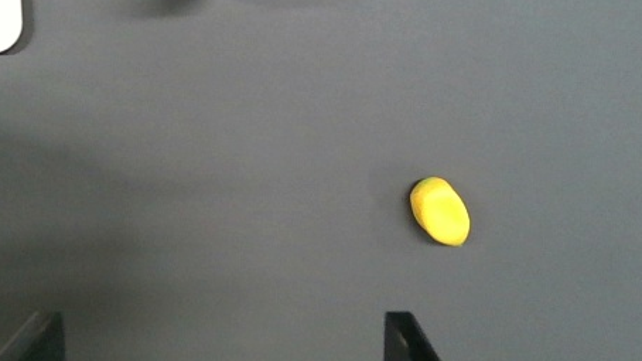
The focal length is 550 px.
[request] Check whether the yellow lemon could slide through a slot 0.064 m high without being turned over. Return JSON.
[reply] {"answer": true}
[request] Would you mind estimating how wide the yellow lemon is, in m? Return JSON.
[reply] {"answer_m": 0.05}
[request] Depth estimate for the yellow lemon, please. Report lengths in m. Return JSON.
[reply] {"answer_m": 0.60}
